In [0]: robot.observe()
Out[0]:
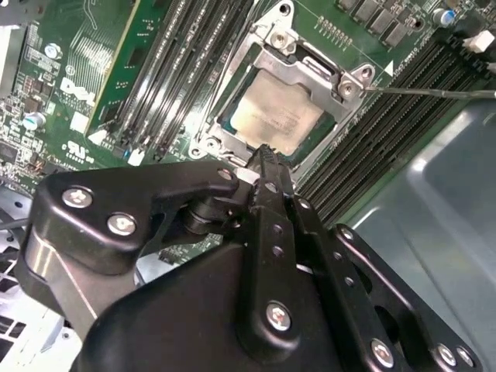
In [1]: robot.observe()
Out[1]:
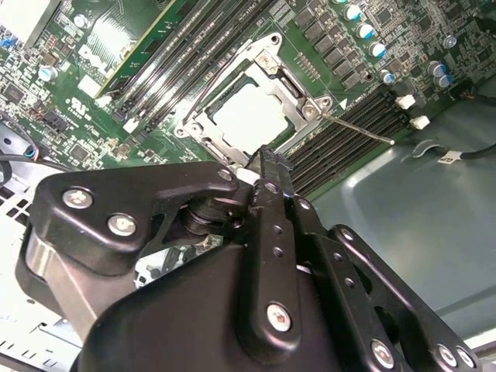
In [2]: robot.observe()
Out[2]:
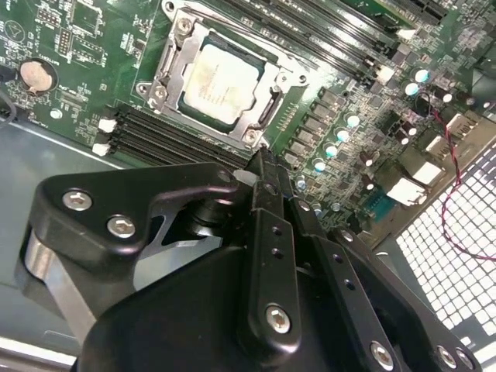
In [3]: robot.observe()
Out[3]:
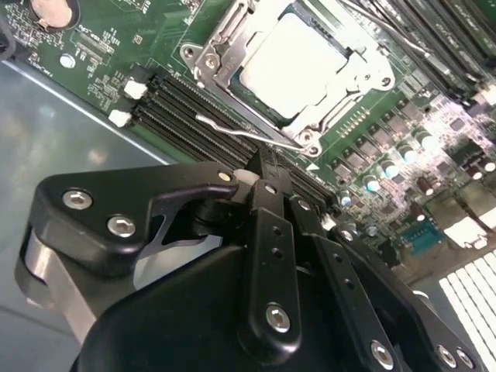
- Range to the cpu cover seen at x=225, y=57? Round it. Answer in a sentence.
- Along the camera's viewing axis, the cpu cover seen at x=225, y=57 is 16 cm out.
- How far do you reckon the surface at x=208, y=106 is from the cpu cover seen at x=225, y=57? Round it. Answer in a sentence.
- The distance separating the surface at x=208, y=106 and the cpu cover seen at x=225, y=57 is roughly 3 cm.
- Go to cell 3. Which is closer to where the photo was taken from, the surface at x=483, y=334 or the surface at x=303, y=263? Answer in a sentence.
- Of the two, the surface at x=483, y=334 and the surface at x=303, y=263, the one nearest the camera is the surface at x=303, y=263.
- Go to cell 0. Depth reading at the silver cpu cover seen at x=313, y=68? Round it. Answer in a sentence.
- As far as I can tell, the silver cpu cover seen at x=313, y=68 is 16 cm from the camera.
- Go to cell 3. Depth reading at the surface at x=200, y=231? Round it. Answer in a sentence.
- The distance from the camera to the surface at x=200, y=231 is 11 cm.
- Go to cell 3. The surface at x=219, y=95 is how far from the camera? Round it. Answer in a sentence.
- The surface at x=219, y=95 sits 18 cm from the camera.
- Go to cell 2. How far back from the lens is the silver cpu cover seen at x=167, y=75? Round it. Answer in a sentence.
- The distance from the camera to the silver cpu cover seen at x=167, y=75 is 20 cm.
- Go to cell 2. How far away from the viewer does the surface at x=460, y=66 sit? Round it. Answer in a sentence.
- The surface at x=460, y=66 sits 20 cm from the camera.
